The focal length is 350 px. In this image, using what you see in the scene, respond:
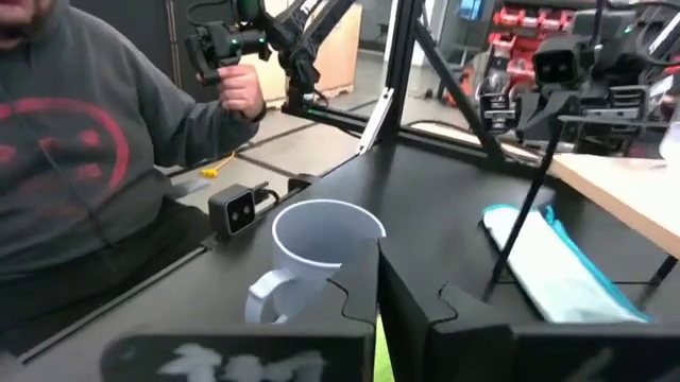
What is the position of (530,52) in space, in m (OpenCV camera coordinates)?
(1.096, -0.810, 1.971)

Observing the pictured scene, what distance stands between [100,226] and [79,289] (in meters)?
0.123

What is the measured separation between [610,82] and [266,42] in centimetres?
59.7

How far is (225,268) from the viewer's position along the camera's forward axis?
355mm

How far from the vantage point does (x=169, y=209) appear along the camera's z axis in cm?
84.3

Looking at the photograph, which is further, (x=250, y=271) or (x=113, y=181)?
(x=113, y=181)

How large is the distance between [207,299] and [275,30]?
59.1 centimetres

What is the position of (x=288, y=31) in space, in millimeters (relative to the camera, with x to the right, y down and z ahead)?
(-112, -344, 731)

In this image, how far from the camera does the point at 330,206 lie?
304 millimetres

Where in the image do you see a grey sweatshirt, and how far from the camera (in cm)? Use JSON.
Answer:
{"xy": [74, 159], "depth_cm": 62.0}

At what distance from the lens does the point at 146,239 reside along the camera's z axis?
2.419 feet

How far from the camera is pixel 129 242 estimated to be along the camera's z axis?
0.713m

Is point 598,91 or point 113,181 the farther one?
point 113,181

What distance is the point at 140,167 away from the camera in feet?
2.442

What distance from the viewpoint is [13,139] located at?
0.553 metres

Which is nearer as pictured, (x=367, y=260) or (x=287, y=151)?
(x=367, y=260)

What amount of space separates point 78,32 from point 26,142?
212 millimetres

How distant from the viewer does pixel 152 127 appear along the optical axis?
30.47 inches
